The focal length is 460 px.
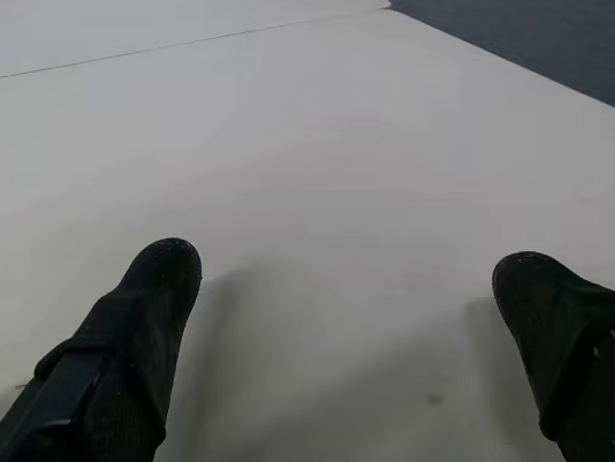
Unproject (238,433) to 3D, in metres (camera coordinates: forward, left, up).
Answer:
(0.091, 0.014, -0.041)

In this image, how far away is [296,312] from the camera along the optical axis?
11.7 centimetres

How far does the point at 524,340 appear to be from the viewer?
0.086 m

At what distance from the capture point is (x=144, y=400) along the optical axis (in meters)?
0.069

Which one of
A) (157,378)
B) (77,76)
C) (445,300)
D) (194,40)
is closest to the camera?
(157,378)

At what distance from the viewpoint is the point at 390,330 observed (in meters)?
0.113

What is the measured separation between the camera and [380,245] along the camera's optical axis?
0.446 feet

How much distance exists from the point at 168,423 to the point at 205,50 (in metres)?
0.216

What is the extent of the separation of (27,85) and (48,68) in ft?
0.068

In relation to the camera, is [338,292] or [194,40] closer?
[338,292]

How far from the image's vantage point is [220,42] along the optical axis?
26.5cm

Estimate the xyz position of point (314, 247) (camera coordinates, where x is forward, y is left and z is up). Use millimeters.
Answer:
(135, -2, -5)

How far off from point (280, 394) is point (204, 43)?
8.78 inches

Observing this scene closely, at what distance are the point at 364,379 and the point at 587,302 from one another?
4.9 centimetres

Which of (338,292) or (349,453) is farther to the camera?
(338,292)

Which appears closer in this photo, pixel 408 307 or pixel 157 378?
pixel 157 378

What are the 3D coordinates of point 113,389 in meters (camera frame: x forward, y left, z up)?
(0.062, 0.027, -0.022)

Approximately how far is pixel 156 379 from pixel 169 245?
3.2 cm

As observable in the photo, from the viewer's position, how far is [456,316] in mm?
117

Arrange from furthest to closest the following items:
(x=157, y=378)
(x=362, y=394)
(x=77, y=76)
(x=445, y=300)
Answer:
(x=77, y=76), (x=445, y=300), (x=362, y=394), (x=157, y=378)

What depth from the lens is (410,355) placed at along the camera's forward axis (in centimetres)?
10.8

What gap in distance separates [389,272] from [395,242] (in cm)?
1.3

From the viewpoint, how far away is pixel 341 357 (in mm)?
108
